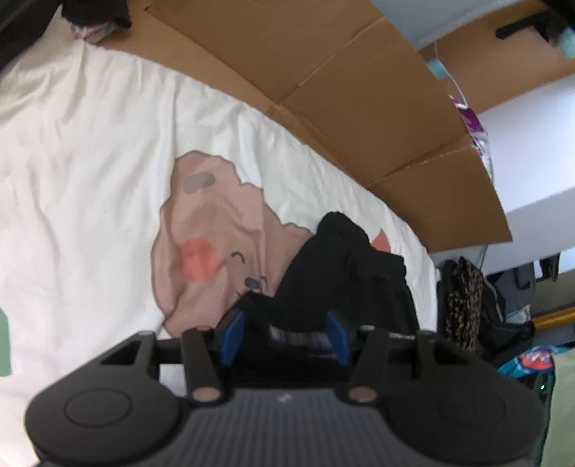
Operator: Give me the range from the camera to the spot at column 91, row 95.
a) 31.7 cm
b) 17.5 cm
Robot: b
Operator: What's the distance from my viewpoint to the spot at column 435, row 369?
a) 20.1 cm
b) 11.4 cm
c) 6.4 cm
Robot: c
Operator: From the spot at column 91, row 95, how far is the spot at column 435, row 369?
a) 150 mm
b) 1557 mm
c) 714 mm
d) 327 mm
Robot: d
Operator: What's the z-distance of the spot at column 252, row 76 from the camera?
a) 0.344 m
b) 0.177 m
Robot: a
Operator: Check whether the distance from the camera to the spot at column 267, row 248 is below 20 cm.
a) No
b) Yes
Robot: a
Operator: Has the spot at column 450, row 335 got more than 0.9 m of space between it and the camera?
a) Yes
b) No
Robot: b
